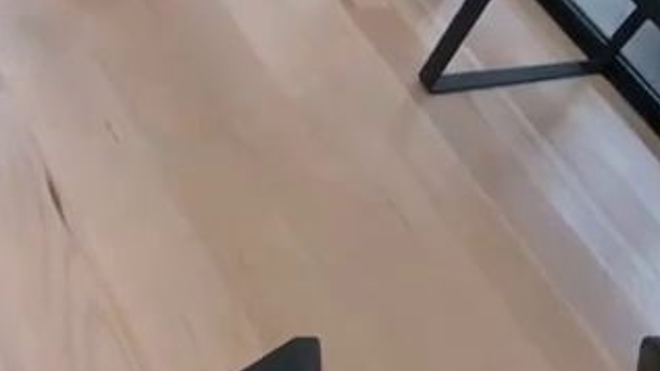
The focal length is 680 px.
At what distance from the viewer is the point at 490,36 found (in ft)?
1.826

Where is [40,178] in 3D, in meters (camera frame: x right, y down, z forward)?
(-0.124, -0.002, 0.315)

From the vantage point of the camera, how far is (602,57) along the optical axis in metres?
0.590

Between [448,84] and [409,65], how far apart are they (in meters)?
0.031

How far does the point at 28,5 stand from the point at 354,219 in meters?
0.202

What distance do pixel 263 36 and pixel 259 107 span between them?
0.221 ft

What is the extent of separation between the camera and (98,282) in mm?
290

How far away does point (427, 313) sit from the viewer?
33.9 cm

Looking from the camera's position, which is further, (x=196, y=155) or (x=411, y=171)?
(x=411, y=171)

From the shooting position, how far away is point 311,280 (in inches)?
12.94

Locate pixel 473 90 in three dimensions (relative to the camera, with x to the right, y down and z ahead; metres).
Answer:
(0.106, -0.069, 0.494)

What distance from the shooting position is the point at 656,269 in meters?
0.435

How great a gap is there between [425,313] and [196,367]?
0.120m

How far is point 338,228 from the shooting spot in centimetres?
35.7

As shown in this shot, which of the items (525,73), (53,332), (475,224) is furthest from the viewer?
(525,73)

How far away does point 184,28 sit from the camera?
420 millimetres

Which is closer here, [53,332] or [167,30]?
[53,332]

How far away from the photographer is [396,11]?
1.724 feet

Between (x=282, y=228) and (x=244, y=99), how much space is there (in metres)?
0.091

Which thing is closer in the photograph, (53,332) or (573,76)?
(53,332)

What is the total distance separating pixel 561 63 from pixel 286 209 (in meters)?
0.334

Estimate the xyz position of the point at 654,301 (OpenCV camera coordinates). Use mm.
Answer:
(212, 74, 413)

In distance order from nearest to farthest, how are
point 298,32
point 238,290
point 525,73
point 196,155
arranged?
point 238,290
point 196,155
point 298,32
point 525,73
